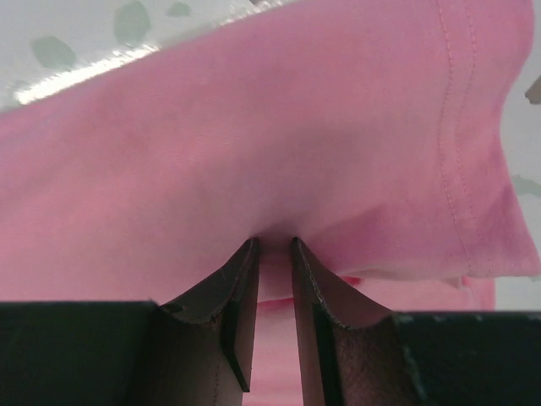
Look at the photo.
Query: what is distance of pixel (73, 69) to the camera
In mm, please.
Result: 124 mm.
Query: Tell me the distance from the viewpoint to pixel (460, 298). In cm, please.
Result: 15.6 cm.
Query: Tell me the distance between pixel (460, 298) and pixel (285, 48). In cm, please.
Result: 13.5 cm.
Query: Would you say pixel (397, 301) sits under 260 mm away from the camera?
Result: Yes.
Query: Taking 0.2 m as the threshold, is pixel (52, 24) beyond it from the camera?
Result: No.
